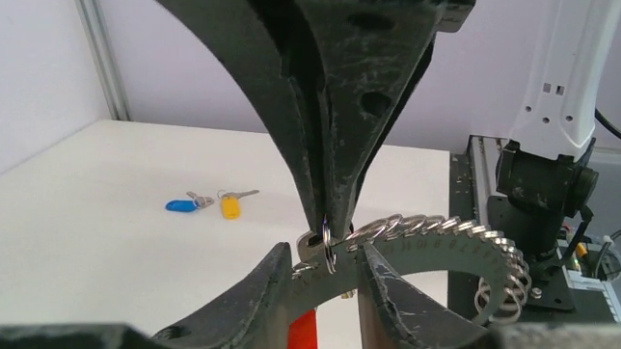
**Would a move to the left bring the gripper in line with the yellow-tagged key at 230,205?**
Yes

**how far forward along the approach axis is the yellow-tagged key at 230,205 relative to the finger tips**
Approx. 28.1 centimeters.

